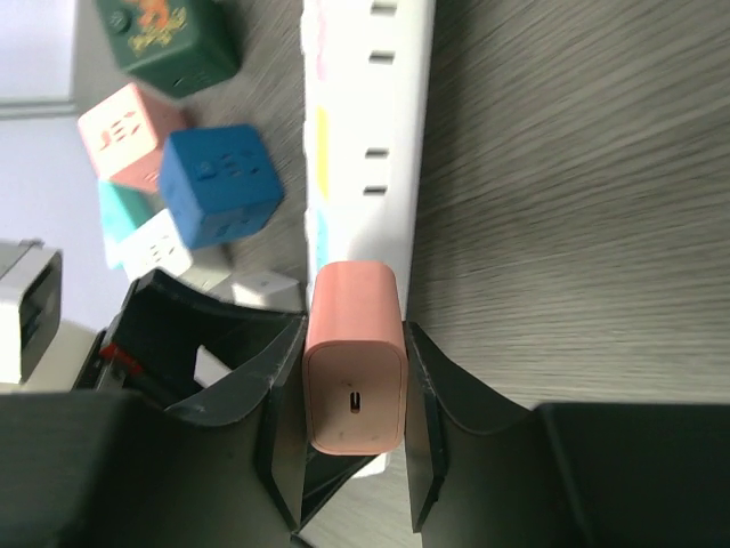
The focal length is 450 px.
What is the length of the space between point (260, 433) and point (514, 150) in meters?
0.141

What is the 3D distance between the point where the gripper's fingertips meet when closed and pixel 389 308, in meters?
0.037

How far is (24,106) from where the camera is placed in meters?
0.776

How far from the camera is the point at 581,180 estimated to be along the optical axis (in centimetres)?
14.8

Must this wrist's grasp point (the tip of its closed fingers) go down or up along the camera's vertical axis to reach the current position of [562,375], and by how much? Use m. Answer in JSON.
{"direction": "down", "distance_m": 0.022}

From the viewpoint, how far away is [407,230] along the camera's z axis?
0.577ft

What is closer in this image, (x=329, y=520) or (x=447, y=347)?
(x=447, y=347)

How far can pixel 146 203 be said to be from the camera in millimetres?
585

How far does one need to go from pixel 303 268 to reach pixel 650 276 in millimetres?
217

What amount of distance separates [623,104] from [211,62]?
0.766 ft

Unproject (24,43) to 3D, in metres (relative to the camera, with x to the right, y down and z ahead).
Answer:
(-0.490, -0.329, 0.635)

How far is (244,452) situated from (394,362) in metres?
0.055

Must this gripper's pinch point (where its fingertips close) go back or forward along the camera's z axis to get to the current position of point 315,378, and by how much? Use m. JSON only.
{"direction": "back", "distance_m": 0.039}

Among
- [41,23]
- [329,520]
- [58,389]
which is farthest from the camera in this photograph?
[41,23]

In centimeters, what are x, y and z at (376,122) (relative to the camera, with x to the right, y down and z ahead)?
(0.4, -5.3, 15.7)

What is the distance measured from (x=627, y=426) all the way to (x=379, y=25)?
0.148 m

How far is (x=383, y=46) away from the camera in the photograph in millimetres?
149

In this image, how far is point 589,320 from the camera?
0.160 m

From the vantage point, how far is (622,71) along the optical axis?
0.426 ft

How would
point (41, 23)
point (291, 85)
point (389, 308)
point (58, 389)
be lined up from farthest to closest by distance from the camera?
point (41, 23) > point (291, 85) > point (58, 389) > point (389, 308)

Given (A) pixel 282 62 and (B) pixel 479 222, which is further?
(A) pixel 282 62

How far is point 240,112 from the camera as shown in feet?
1.041

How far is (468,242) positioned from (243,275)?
0.258m

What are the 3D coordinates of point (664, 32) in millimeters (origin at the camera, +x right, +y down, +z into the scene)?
(81, -65, 120)

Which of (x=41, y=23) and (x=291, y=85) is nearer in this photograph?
(x=291, y=85)

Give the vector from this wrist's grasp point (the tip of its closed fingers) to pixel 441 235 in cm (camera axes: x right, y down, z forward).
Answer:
(3.7, -3.5, 5.4)

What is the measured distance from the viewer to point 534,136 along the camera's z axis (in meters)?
0.156
